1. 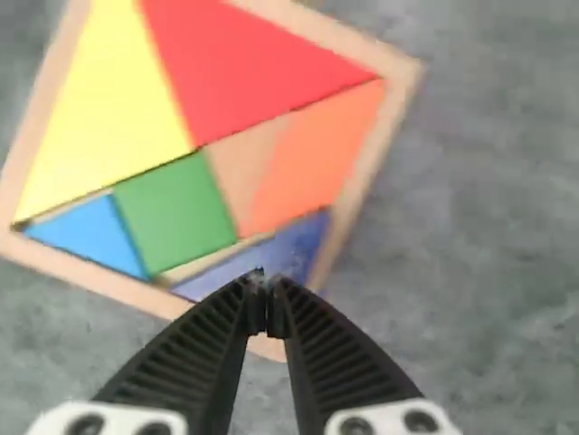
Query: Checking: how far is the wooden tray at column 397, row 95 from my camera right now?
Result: ~147 mm
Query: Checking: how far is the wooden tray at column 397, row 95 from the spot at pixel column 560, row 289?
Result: ~103 mm
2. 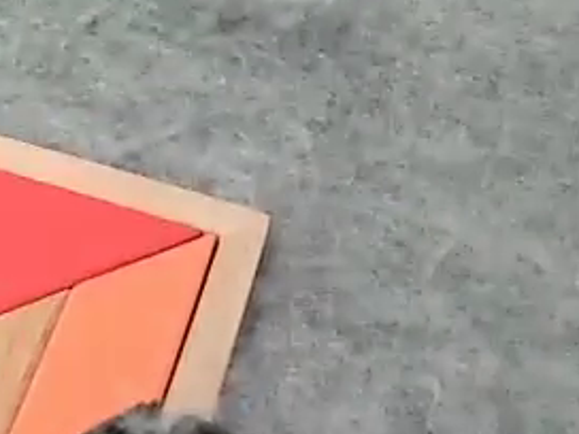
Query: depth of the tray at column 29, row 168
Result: ~225 mm
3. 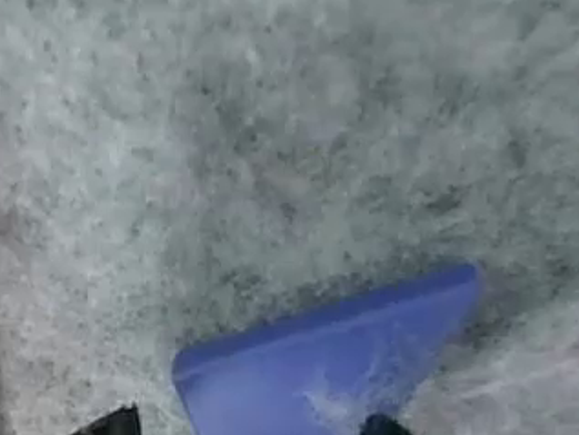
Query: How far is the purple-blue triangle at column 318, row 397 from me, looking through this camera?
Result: ~125 mm
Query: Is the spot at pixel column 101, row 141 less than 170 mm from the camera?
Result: yep
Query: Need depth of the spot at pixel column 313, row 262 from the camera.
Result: ~125 mm
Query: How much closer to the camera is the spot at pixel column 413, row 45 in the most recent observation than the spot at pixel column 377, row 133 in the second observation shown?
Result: 138 mm
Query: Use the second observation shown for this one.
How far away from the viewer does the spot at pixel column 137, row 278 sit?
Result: ~213 mm
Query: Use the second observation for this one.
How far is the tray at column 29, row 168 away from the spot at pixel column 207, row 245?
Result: ~47 mm
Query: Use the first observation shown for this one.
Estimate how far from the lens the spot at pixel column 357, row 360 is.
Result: ~91 mm
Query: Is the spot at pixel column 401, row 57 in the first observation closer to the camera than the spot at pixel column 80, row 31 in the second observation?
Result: yep
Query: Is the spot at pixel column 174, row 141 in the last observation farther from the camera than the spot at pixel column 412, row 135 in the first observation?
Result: nope
